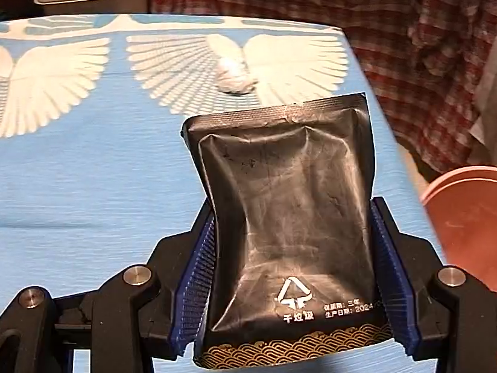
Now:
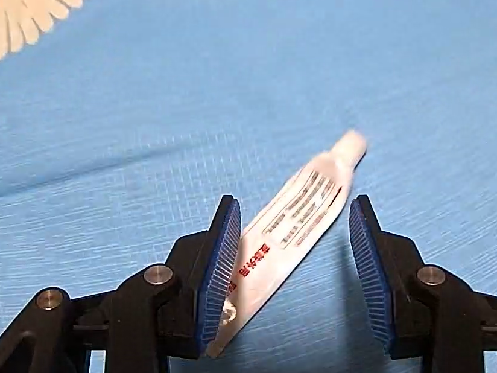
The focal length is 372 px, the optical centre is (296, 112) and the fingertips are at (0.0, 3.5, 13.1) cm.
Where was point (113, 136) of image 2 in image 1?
[73, 210]
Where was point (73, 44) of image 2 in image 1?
[59, 141]
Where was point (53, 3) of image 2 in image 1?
[50, 104]
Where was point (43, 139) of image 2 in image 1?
[30, 201]
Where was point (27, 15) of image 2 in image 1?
[31, 109]
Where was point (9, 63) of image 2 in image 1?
[15, 142]
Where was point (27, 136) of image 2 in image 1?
[20, 196]
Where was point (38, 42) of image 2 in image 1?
[36, 132]
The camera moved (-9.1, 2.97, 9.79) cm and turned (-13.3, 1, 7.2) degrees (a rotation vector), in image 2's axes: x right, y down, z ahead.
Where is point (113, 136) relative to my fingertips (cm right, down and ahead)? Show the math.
Same point in image 1: (73, 210)
Lens distortion: too large to triangulate
Depth by eye ≈ 16.9 cm
Right of the camera ≈ -9.1 cm
Down from the camera ≈ 1.2 cm
Offset = (right, down, depth) - fingertips = (-9.1, 1.2, 16.9) - (0.0, 3.5, 13.1) = (-9.1, -2.3, 3.8) cm
If I closed now, would that point be between the fingertips? no
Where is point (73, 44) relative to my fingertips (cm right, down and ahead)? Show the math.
Same point in image 1: (59, 141)
Lens distortion: too large to triangulate
Depth by eye ≈ 20.5 cm
Right of the camera ≈ -14.3 cm
Down from the camera ≈ -4.3 cm
Offset = (right, down, depth) - fingertips = (-14.3, -4.3, 20.5) - (0.0, 3.5, 13.1) = (-14.3, -7.8, 7.4) cm
If I closed now, would that point be between the fingertips? no
